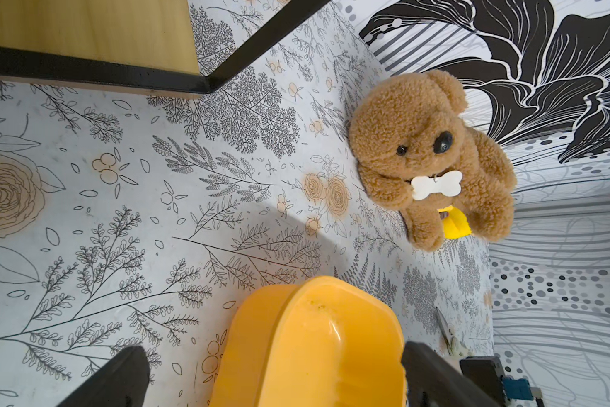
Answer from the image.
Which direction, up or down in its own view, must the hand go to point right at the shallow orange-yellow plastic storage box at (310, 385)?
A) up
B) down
B) down
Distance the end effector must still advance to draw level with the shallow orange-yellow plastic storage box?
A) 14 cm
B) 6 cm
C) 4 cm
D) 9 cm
D) 9 cm
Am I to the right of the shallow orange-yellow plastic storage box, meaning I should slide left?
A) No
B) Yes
A) No
